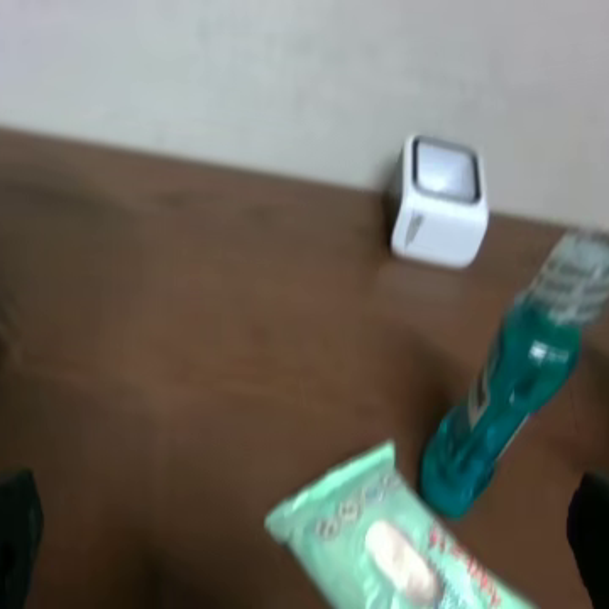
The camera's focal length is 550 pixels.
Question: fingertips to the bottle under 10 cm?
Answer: no

